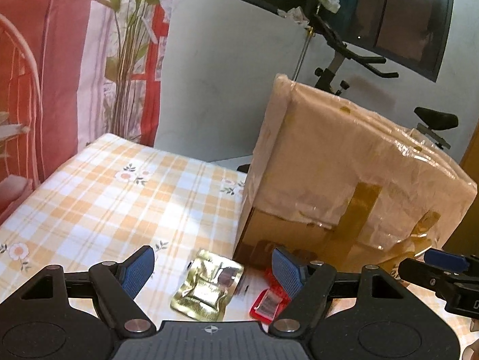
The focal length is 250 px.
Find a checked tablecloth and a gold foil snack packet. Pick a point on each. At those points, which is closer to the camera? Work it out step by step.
Checked tablecloth: pixel (99, 205), depth ≈ 34.4 cm
Gold foil snack packet: pixel (206, 288), depth ≈ 26.7 cm
Compare the depths: 26.7 < 34.4
Answer: gold foil snack packet
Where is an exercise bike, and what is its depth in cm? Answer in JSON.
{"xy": [337, 63], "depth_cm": 109.1}
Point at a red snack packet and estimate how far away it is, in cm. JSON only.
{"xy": [268, 304], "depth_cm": 26.7}
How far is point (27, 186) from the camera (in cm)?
36.2
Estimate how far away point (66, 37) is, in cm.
31.6
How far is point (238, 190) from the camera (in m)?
0.458
